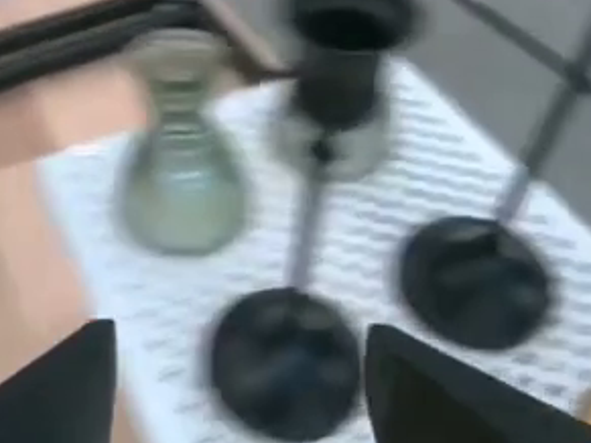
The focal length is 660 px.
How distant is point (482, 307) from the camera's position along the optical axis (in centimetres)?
28.2

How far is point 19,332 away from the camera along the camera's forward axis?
0.444m

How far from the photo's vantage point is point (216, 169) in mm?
299

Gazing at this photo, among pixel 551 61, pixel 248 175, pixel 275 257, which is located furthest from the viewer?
pixel 551 61

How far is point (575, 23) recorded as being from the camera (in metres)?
2.284

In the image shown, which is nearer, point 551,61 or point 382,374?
point 382,374

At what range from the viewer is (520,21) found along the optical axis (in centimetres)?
227.7

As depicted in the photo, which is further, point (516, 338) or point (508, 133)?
point (508, 133)

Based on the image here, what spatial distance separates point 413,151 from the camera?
1.210 feet

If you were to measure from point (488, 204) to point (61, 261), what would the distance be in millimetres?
308

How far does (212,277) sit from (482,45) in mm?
2051

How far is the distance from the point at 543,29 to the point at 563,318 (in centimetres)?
215.5

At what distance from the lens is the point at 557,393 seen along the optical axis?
0.284m

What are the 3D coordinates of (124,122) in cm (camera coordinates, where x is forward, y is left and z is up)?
(59.3, 15.7, 9.0)

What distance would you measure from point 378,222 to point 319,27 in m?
0.191

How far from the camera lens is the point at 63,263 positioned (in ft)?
1.592

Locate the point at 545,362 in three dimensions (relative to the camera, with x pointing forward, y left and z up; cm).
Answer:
(29.2, -10.1, -5.8)

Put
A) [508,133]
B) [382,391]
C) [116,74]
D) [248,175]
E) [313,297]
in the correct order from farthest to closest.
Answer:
1. [508,133]
2. [116,74]
3. [248,175]
4. [313,297]
5. [382,391]

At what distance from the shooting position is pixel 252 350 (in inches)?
10.10

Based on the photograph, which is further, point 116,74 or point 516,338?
point 116,74

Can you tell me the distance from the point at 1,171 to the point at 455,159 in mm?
378

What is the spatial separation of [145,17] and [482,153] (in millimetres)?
430

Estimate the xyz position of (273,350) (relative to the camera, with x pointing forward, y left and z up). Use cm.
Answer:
(25.2, 0.9, -4.9)
